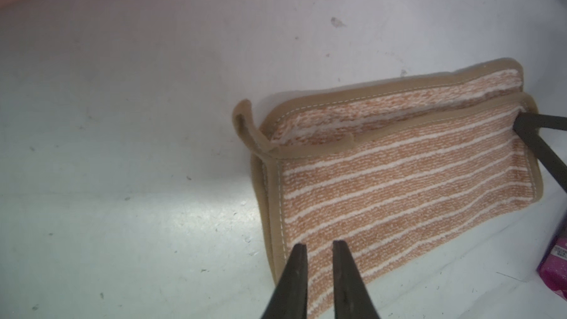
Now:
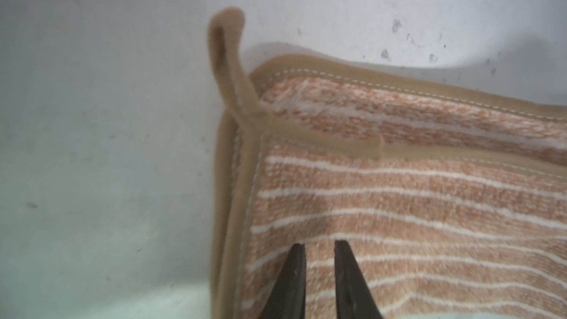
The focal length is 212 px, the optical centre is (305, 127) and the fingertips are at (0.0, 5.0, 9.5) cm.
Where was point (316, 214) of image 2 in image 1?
[328, 200]
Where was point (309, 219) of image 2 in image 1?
[324, 205]
